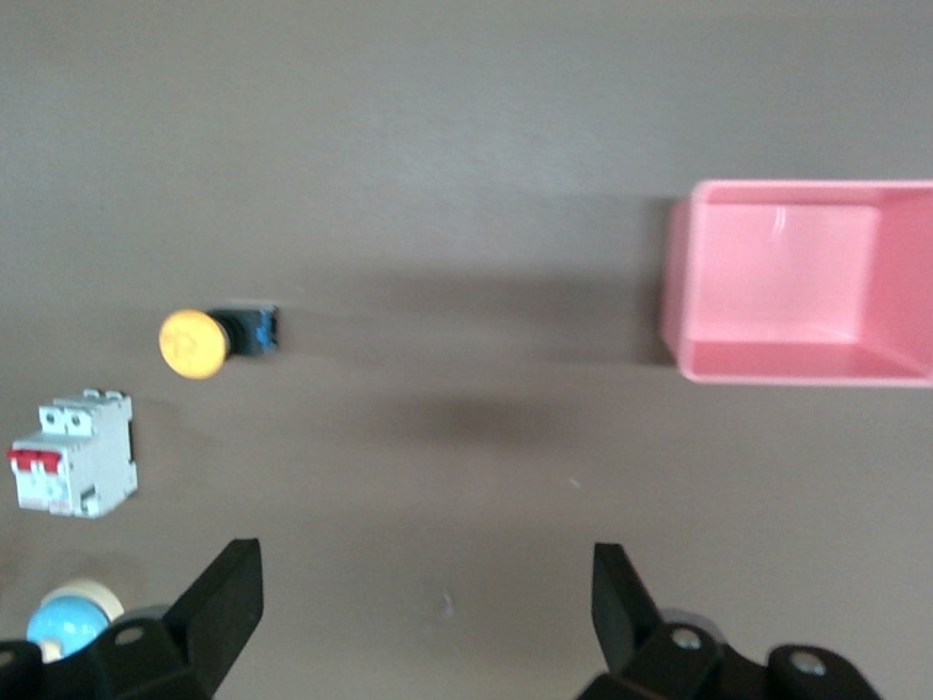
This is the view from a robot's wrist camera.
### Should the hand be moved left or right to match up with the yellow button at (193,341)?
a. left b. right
a

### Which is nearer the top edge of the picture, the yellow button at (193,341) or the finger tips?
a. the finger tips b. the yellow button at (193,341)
b

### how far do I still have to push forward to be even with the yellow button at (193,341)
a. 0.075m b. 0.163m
b

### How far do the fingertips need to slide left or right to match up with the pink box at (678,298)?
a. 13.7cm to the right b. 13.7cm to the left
a

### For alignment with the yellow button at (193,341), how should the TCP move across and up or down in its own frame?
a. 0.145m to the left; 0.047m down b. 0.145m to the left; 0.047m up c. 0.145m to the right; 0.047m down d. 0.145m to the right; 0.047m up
b

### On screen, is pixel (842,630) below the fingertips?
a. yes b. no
a

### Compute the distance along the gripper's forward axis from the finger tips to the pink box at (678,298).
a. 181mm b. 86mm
a

